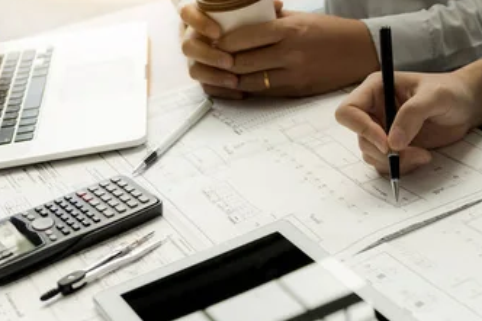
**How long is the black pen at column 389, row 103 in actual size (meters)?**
0.153 m

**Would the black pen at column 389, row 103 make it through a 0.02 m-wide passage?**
Yes

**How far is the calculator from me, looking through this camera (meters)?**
1.073 m

